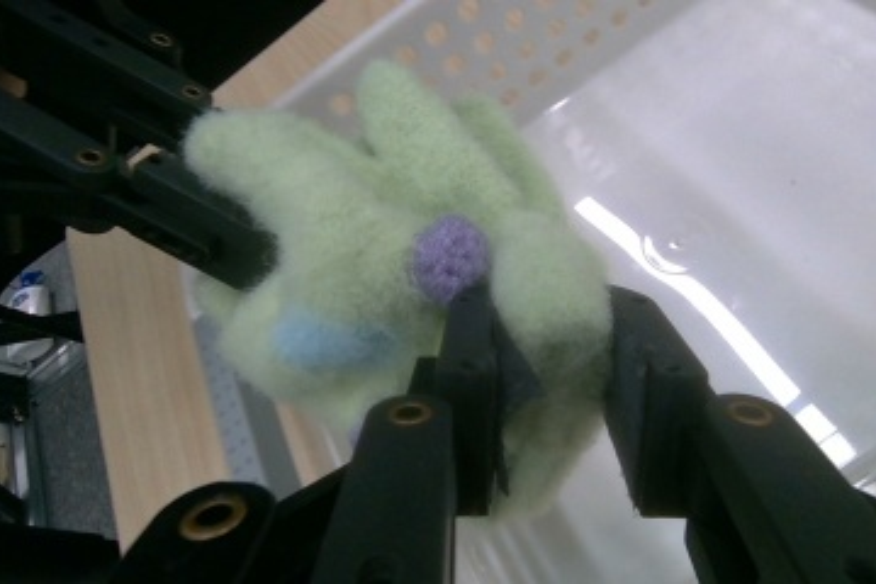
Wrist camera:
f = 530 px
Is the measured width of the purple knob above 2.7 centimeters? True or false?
false
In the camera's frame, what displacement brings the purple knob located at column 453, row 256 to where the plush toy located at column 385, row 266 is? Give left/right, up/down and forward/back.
left 1.1 centimeters / down 0.2 centimeters / back 0.0 centimeters
